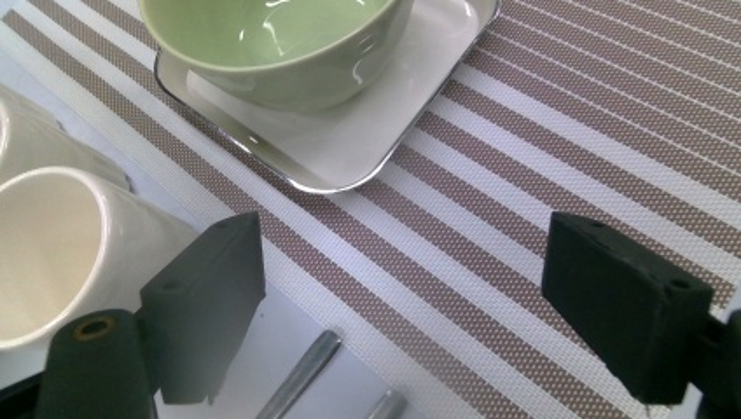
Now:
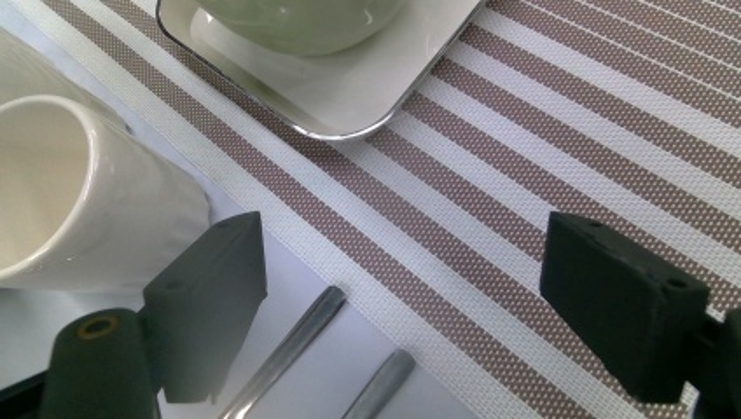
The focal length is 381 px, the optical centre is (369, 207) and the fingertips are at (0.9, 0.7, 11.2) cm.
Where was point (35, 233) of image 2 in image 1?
[52, 306]
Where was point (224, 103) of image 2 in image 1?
[220, 154]
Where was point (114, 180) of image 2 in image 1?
[124, 245]
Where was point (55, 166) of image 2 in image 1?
[69, 243]
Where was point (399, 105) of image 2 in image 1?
[388, 156]
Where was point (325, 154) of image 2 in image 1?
[320, 205]
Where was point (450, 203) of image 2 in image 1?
[435, 249]
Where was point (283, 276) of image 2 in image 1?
[282, 320]
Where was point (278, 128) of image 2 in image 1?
[274, 180]
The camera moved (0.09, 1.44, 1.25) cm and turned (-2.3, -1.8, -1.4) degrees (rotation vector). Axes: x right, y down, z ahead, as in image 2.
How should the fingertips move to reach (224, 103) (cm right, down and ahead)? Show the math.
In image 1: (220, 154)
Lens distortion: small
Corrected for the turn = (220, 154) rotated by (2.3, 1.8, 1.4) degrees = (234, 136)
Parallax in y = 136 - 103 = 33 px
Pixels from centre = 136 - 207 = -71 px
Depth = (focal length * move down - pixels from centre * move ahead) / parallax = (381 * 1.44 - (-71) * 1.25) / 33 = (548.64 - (-88.75)) / 33 = 637.39 / 33 = 19.3 cm
Right of the camera = (x - centre x) * depth / focal length = (224 - 369) * 19.3 / 381 = -7.3 cm
Down from the camera = (y - centre y) * depth / focal length = (103 - 207) * 19.3 / 381 = -5.3 cm
Offset = (right, down, depth) - fingertips = (-7.3, -5.3, 19.3) - (0.9, 0.7, 11.2) = (-8.2, -6.0, 8.1) cm
Between the fingers? no
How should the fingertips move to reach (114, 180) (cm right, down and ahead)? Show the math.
In image 1: (124, 245)
Lens distortion: small
Corrected for the turn = (124, 245) rotated by (2.3, 1.8, 1.4) degrees = (141, 223)
Parallax in y = 223 - 180 = 43 px
Pixels from centre = 223 - 207 = 16 px
Depth = (focal length * move down - pixels from centre * move ahead) / parallax = (381 * 1.44 - 16 * 1.25) / 43 = (548.64 - 20) / 43 = 528.64 / 43 = 12.3 cm
Right of the camera = (x - centre x) * depth / focal length = (114 - 369) * 12.3 / 381 = -8.2 cm
Down from the camera = (y - centre y) * depth / focal length = (180 - 207) * 12.3 / 381 = -0.9 cm
Offset = (right, down, depth) - fingertips = (-8.2, -0.9, 12.3) - (0.9, 0.7, 11.2) = (-9.1, -1.6, 1.1) cm
Between the fingers? no
